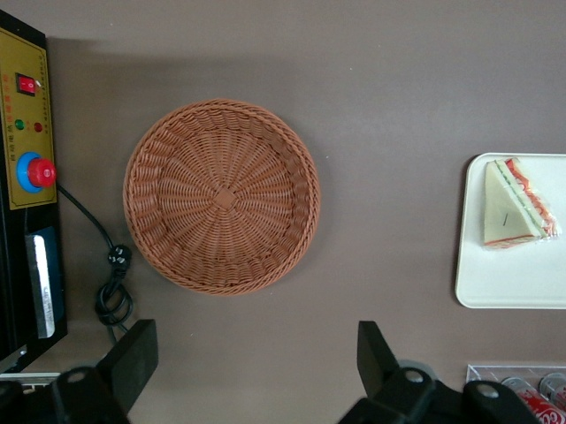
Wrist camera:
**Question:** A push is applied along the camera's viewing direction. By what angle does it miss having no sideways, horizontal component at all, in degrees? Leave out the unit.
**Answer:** 8

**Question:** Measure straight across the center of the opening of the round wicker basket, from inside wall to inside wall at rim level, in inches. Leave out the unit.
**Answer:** 10.8

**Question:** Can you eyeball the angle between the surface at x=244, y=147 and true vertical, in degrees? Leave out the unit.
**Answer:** 88

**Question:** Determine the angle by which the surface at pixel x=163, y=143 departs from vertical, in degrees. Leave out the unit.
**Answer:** 33

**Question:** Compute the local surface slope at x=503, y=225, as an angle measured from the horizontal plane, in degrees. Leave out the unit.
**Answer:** 82

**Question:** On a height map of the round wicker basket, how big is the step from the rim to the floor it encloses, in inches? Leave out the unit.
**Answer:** 1.7

